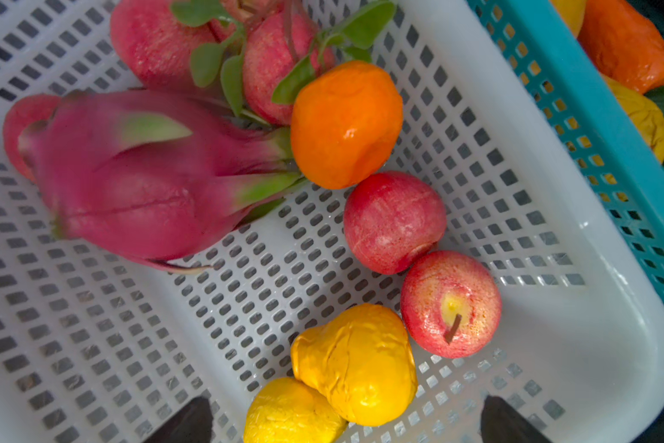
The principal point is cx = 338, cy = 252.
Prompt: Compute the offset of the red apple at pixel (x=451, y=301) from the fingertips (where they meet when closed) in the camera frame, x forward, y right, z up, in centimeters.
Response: (6.8, 6.1, 2.2)

